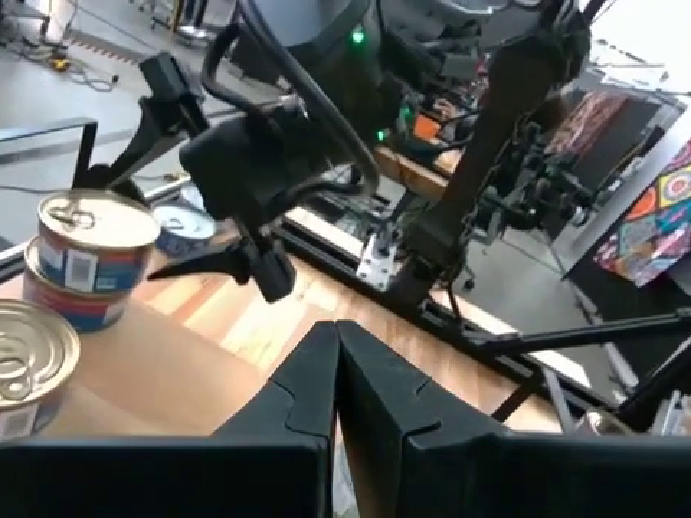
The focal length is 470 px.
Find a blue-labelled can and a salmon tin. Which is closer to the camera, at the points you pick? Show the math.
Blue-labelled can: pixel (189, 228), depth ≈ 59.5 cm
Salmon tin: pixel (97, 228), depth ≈ 34.3 cm
Comparison: 34.3 < 59.5
Answer: salmon tin
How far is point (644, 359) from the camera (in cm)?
296.3
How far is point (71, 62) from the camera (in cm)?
350.5
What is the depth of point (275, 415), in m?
0.063
